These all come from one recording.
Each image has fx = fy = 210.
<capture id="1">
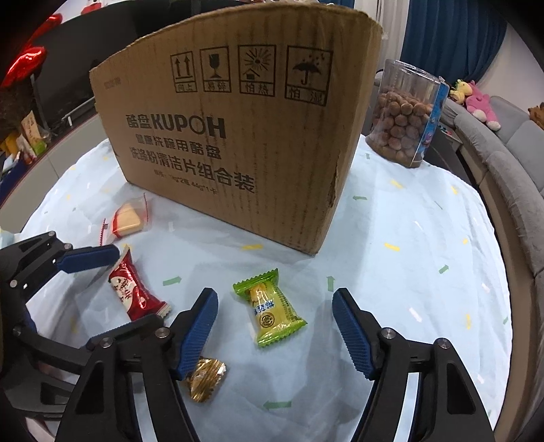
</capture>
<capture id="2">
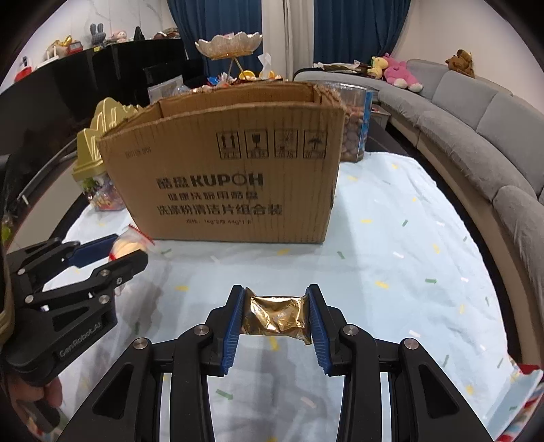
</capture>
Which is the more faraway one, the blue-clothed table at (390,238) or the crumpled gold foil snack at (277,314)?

The blue-clothed table.

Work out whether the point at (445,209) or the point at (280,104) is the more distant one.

The point at (445,209).

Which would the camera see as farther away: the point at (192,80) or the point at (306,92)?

The point at (192,80).

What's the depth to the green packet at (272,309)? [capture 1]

11.8 cm.

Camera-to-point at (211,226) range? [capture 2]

21.8 cm.

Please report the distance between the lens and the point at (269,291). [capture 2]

19.7 cm.

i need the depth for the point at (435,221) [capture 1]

18.1 cm.

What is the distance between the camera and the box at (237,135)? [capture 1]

9.7 cm.

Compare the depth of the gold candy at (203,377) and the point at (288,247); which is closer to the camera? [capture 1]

The gold candy at (203,377).

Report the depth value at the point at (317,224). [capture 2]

20.7 cm.

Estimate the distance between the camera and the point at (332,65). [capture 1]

5.4 cm.

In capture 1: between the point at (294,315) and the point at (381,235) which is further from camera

The point at (381,235).

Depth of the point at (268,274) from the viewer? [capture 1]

13.4 cm.

